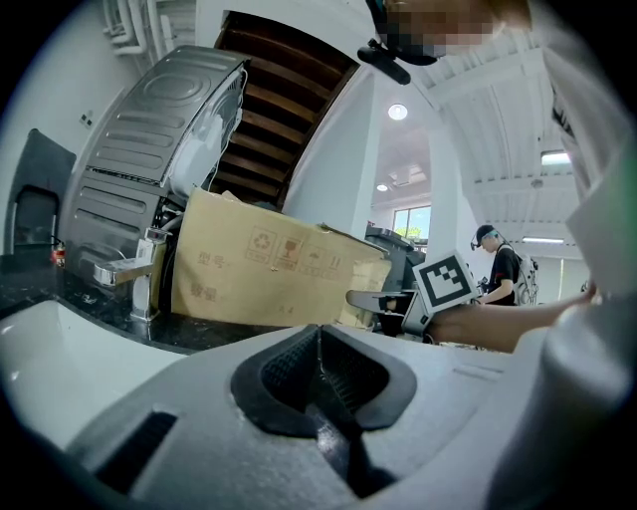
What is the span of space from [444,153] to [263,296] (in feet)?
5.946

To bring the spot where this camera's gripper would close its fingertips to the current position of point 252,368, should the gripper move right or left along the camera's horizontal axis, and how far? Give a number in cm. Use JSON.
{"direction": "left", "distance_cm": 3.6}

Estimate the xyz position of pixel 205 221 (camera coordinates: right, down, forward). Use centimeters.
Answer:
(-22.4, -5.7, 25.8)

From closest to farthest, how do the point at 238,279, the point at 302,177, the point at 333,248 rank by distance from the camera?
the point at 238,279 → the point at 333,248 → the point at 302,177

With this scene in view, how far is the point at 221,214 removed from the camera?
0.266 metres

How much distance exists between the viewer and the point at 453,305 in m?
0.137

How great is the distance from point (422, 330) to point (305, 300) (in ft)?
0.875

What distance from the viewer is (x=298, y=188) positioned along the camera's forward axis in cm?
178.1

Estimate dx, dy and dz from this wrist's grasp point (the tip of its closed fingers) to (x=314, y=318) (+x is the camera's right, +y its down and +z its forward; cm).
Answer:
(-1.9, 13.1, 27.7)

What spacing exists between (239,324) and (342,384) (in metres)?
0.324

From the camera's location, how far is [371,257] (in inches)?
16.76

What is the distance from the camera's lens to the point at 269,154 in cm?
151.5

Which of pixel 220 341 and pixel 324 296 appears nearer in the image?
pixel 220 341

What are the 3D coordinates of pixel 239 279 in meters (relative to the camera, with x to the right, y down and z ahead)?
(-0.167, 0.062, 0.297)

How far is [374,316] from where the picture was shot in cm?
25.1

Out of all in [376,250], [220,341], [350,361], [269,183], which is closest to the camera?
[350,361]

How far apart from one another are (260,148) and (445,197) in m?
1.919

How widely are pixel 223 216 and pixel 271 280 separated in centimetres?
16.7

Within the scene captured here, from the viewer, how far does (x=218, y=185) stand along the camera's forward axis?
183.0 centimetres

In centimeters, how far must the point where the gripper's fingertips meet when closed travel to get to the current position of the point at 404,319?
13.0

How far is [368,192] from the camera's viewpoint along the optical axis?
73.4cm

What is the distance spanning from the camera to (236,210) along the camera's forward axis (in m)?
0.274

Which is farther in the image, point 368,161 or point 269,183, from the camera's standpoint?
point 269,183

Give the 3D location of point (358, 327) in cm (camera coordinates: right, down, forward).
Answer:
(7.3, 13.8, 24.8)

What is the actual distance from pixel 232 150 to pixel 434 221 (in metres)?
2.275

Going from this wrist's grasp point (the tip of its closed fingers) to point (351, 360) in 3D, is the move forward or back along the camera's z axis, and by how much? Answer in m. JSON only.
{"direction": "back", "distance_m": 0.041}

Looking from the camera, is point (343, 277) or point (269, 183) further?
point (269, 183)
